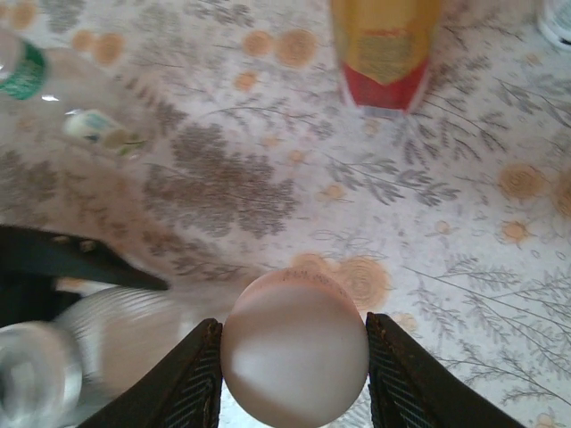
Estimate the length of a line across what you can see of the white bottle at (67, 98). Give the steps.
Real size: about 6.3 cm
Endpoints: (47, 129), (91, 63)
Apparent size = sqrt((91 - 47)^2 + (129 - 63)^2) = 79 px
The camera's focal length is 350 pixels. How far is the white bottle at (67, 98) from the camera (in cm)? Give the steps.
Distance from the camera = focal length * real size / apparent size = 350 * 6.3 / 79 = 27.9 cm
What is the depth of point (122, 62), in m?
0.370
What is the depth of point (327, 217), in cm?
28.8
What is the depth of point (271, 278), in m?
0.096
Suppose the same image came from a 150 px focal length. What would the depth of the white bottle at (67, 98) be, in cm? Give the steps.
Distance from the camera = focal length * real size / apparent size = 150 * 6.3 / 79 = 12.0 cm
